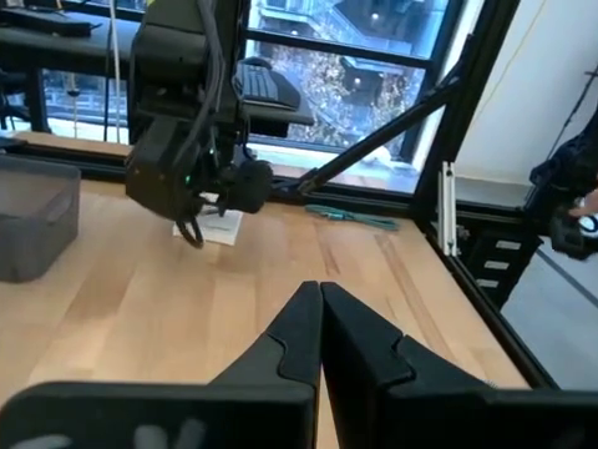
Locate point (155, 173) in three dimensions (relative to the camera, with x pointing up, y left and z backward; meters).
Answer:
(0.044, 0.125, -0.341)

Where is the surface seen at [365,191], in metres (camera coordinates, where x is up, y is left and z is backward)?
(0.059, -0.118, -0.736)

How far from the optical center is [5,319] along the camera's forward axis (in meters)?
0.351

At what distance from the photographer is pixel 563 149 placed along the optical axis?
2.292 ft

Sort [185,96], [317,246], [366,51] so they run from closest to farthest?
[185,96]
[317,246]
[366,51]

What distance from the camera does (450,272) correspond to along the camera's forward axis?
1.965 ft

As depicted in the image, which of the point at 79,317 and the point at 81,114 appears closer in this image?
the point at 79,317

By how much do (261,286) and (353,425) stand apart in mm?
408

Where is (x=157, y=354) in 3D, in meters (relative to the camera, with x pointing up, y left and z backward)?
(-0.118, 0.129, -0.356)

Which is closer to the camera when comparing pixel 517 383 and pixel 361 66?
pixel 517 383

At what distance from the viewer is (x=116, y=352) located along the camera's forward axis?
1.143 feet

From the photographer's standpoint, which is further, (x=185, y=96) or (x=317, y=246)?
(x=317, y=246)

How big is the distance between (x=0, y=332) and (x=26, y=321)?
2.2 centimetres

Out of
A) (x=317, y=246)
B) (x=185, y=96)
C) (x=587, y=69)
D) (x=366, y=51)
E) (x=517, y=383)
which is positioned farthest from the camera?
(x=366, y=51)

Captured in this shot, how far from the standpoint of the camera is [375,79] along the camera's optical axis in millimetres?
3289

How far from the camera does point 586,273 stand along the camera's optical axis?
2.489m

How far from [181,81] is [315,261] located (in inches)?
11.36

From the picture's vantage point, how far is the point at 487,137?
285.0cm

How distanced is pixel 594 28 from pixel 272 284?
3117 millimetres

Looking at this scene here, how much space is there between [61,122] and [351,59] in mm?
2151

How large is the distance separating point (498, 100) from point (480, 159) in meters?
0.404

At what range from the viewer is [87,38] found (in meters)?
0.873

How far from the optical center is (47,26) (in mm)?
863
